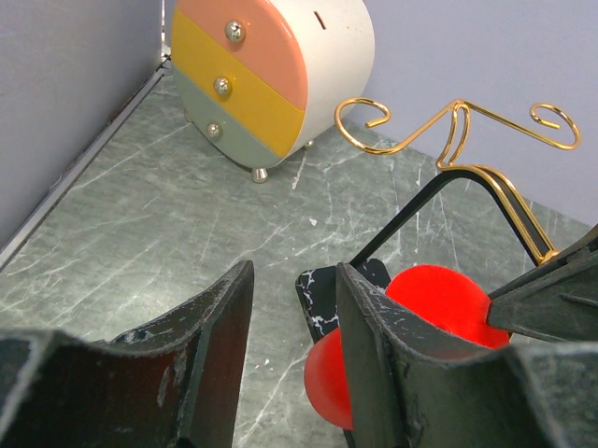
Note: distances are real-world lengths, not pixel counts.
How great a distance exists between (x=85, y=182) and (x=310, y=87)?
0.321 meters

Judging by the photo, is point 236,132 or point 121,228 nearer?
point 121,228

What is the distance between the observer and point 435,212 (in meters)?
0.664

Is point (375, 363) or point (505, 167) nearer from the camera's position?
point (375, 363)

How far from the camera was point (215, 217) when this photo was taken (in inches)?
20.29

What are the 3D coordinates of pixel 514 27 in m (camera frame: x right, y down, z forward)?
(0.318, -0.293, 0.531)

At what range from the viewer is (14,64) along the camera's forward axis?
1.171 ft

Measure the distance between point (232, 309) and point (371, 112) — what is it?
668 mm

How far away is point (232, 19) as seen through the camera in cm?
40.7

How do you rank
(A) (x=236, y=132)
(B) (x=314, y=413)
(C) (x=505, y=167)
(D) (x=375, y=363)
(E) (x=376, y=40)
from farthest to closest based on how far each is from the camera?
(C) (x=505, y=167)
(E) (x=376, y=40)
(A) (x=236, y=132)
(B) (x=314, y=413)
(D) (x=375, y=363)

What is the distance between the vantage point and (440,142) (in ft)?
2.369

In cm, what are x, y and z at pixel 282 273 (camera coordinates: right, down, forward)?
(-2.1, 6.5, 50.1)

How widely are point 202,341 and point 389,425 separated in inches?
1.70

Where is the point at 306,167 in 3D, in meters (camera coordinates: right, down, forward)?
(0.015, -0.100, 0.622)

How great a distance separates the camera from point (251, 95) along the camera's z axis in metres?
0.451

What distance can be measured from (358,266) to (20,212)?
427mm

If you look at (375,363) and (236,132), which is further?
(236,132)

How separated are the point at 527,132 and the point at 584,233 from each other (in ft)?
2.051

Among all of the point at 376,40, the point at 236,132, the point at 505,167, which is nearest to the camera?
the point at 236,132

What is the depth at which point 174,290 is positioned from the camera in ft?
1.456

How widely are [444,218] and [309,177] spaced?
260 mm

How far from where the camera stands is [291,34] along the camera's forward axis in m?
0.378

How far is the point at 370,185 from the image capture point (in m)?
0.647
